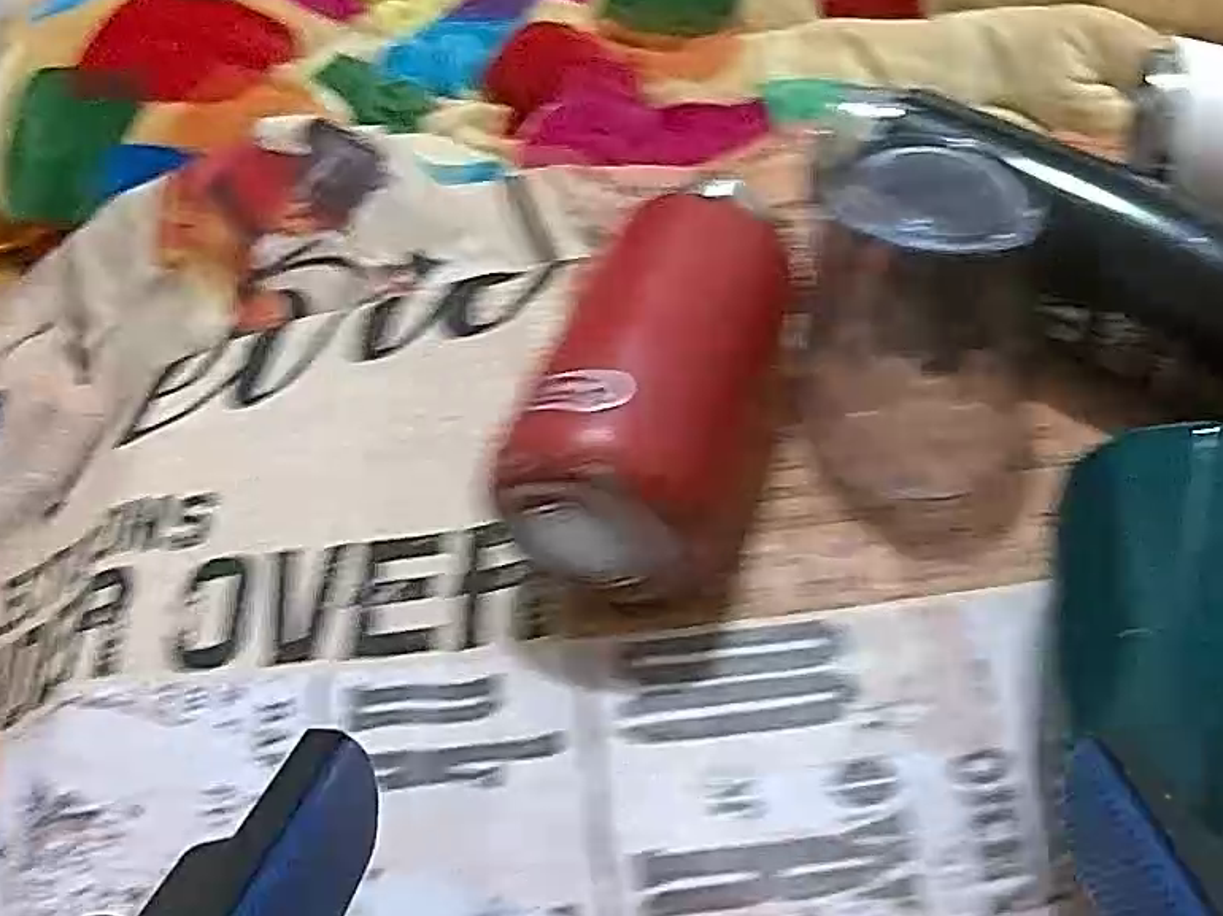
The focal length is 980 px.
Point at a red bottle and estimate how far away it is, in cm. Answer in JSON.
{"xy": [625, 472], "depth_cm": 21.5}
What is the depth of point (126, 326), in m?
0.504
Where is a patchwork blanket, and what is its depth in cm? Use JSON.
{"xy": [431, 7], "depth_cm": 77.3}
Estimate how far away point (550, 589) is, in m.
0.261
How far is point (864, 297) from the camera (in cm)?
23.8
